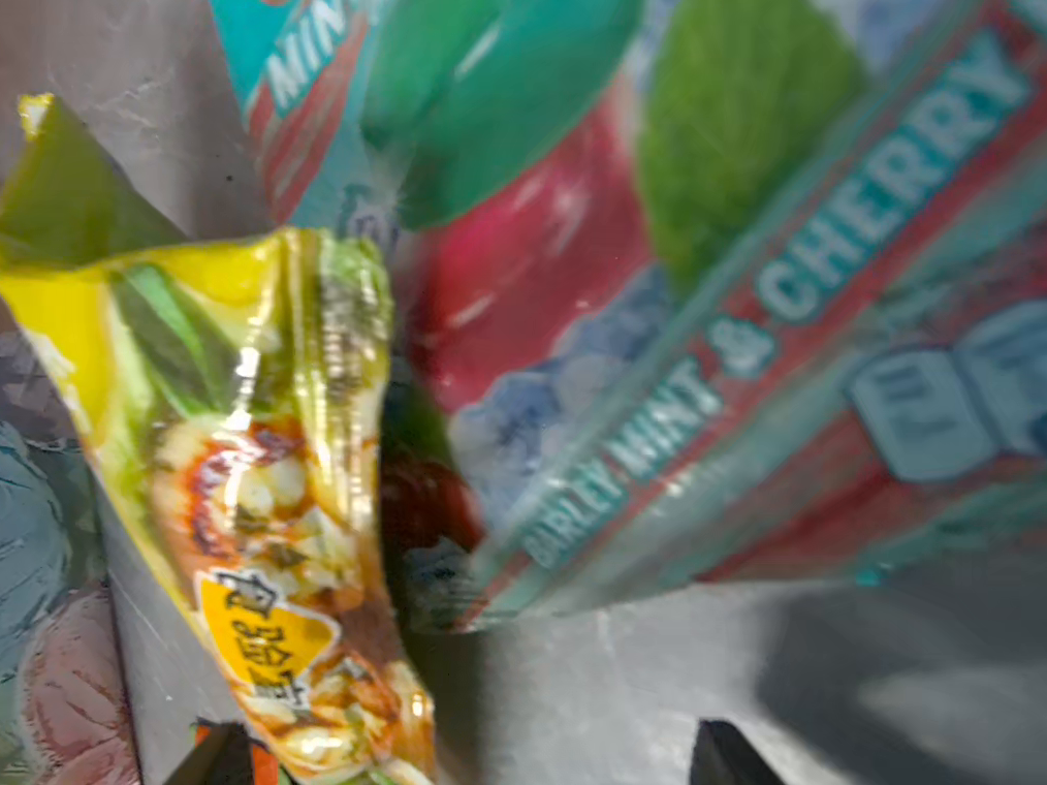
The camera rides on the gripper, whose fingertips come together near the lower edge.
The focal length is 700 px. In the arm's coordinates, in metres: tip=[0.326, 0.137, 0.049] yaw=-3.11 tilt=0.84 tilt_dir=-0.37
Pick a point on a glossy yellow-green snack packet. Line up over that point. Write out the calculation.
Glossy yellow-green snack packet: pixel (214, 351)
Going straight down, the gripper lands at: (609, 649)
Offset right in the picture ≈ -0.028 m
Offset up in the picture ≈ 0.051 m
Picture right, in the arm's axes = (cos(yaw), sin(yaw)) = (cos(-3.11), sin(-3.11)) = (-1.000, -0.032)
Picture up, in the arm's axes = (-sin(yaw), cos(yaw)) = (0.032, -1.000)
Move = offset right × picture right + offset up × picture up = -0.028 × (-1.000, -0.032) + 0.051 × (0.032, -1.000) = (0.030, -0.050) m
New position = tip + move = (0.326, 0.137) + (0.030, -0.050) = (0.356, 0.087) m
Length of the move = √(0.030² + (-0.050)²) = 0.058 m
Lined up before the move (within 0.02 m)? 0.058 ≥ 0.02, so no
